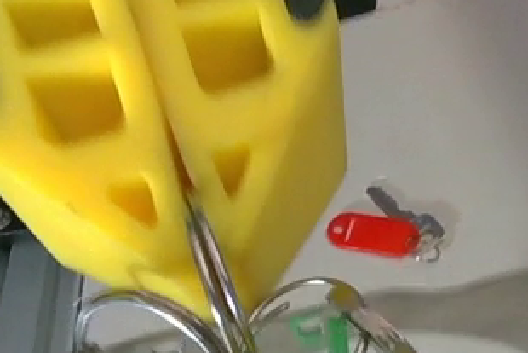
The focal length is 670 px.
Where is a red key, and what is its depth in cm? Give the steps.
Location: (384, 236)
Endpoints: (327, 226), (421, 241)
Span in pixels = sqrt((421 - 327)**2 + (241 - 226)**2) = 95 px
Real span ~ 5.0 cm
Depth = focal length * real span / span in pixels = 670 * 5.0 / 95 = 35.3 cm
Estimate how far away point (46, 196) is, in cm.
7.8
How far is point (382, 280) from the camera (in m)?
0.332
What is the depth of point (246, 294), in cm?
8.3
